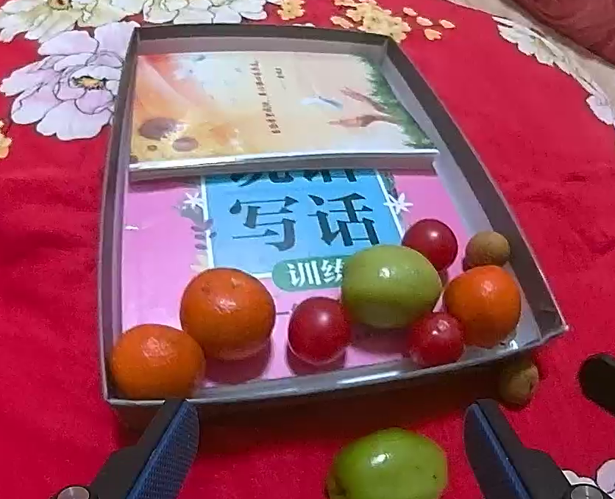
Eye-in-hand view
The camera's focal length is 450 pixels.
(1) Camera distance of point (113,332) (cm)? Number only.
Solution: 18.4
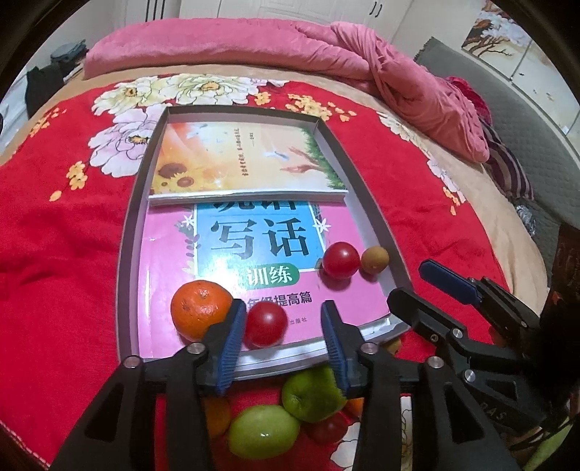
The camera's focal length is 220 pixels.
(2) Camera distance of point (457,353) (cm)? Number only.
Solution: 7.7
